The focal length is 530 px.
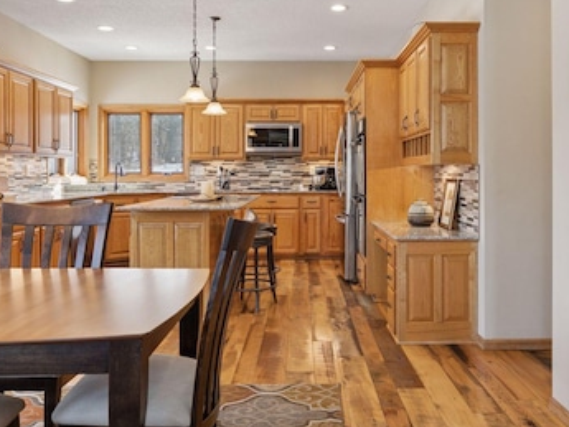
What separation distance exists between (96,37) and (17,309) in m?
5.35

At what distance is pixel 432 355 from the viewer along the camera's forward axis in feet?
11.1

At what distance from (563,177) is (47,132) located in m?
5.22

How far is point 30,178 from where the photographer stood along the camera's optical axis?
6.02 m

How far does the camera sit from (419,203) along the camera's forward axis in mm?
4176

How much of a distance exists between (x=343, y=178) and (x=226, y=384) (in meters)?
3.11

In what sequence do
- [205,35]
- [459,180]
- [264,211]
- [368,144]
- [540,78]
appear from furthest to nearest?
1. [264,211]
2. [205,35]
3. [368,144]
4. [459,180]
5. [540,78]

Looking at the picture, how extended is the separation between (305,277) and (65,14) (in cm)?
369

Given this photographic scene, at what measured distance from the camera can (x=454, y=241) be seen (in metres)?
3.54

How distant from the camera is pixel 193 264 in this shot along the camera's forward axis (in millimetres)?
3957

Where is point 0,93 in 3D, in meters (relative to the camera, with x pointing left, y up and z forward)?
(2.64, 1.13, 4.92)

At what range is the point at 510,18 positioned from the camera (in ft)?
10.9

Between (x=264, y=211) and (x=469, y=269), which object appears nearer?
(x=469, y=269)

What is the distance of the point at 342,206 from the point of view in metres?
6.93

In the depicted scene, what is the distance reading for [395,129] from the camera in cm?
472

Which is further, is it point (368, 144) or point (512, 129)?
point (368, 144)

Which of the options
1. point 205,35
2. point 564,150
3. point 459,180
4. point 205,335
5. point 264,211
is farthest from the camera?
point 264,211

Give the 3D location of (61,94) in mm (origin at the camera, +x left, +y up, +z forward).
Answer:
(2603, 1399, 6182)

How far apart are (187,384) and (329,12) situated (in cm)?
431

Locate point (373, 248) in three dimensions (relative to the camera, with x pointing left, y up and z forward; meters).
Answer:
(-0.82, -0.31, 4.86)

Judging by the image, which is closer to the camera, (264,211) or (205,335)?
(205,335)

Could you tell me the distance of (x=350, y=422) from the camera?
248 cm

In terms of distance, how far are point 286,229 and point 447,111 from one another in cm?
379
